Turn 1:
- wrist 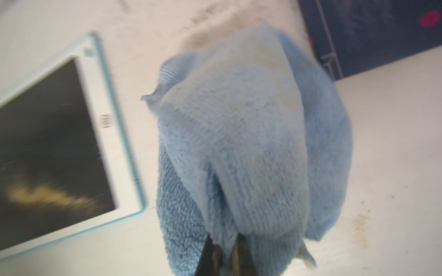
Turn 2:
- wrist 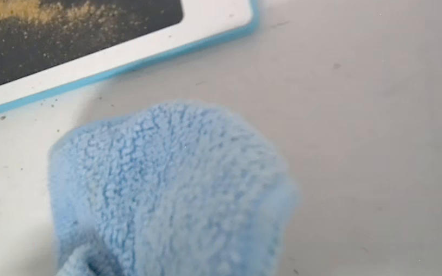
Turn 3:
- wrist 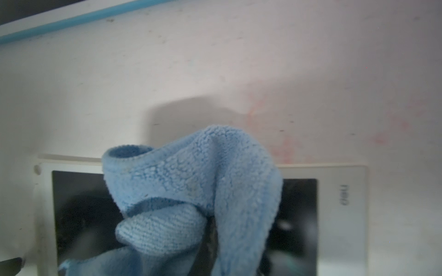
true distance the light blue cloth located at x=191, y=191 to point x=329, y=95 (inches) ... 3.7
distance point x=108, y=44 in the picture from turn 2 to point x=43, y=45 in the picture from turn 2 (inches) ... 1.4
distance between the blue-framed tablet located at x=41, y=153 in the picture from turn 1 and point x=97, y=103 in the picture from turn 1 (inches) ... 4.0
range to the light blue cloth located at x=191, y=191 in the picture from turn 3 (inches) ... 3.4
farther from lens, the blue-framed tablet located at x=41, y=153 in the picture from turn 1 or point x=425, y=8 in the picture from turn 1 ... blue-framed tablet located at x=41, y=153 in the picture from turn 1
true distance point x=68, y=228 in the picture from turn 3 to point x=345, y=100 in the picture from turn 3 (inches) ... 8.8
